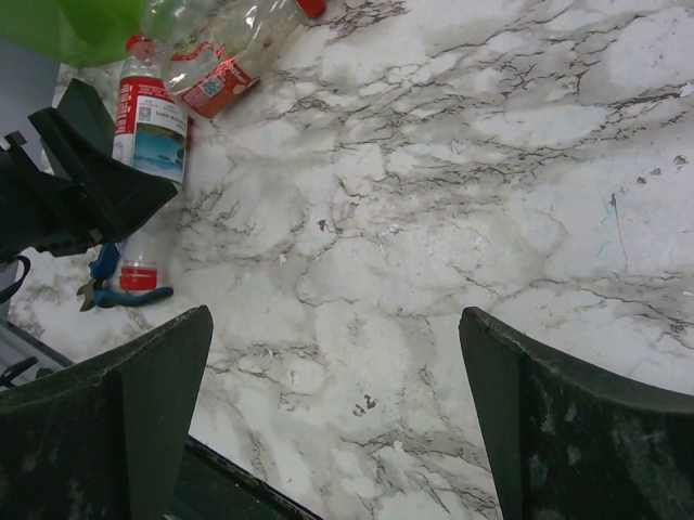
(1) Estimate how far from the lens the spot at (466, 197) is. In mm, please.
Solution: 274 mm
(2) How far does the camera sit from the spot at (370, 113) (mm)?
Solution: 319 mm
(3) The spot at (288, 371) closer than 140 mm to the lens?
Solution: no
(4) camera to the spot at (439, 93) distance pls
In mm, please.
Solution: 292 mm
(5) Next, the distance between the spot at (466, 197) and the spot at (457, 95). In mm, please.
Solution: 71 mm
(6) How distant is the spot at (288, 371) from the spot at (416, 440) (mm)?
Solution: 113 mm
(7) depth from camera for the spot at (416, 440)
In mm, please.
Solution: 274 mm
